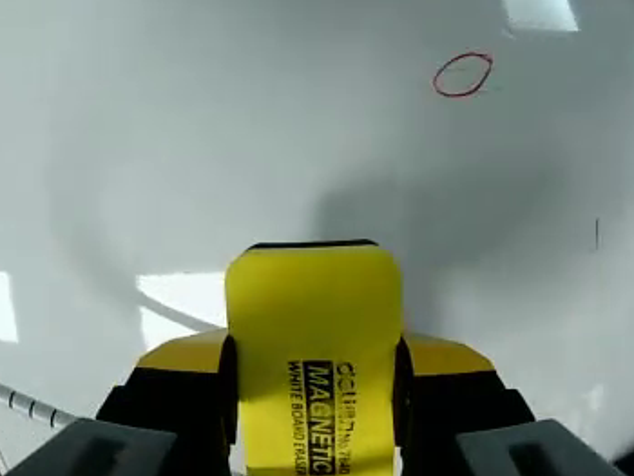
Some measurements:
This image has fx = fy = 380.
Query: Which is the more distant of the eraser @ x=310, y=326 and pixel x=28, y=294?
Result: pixel x=28, y=294
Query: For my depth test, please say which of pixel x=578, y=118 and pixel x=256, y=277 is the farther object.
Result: pixel x=578, y=118
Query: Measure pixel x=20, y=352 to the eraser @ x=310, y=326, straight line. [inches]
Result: 8.7 inches
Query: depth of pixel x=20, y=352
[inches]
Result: 7.5 inches
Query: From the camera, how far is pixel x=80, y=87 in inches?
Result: 6.9 inches
